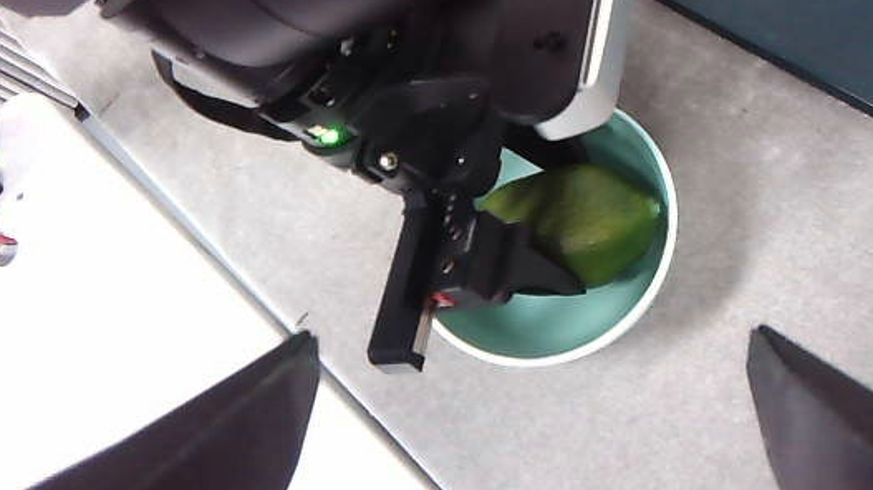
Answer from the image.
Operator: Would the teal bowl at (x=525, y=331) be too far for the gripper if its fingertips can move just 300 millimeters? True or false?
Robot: False
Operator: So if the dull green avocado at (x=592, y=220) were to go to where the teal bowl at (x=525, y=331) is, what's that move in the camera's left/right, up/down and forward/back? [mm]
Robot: Left: 27 millimeters / down: 51 millimeters / forward: 24 millimeters
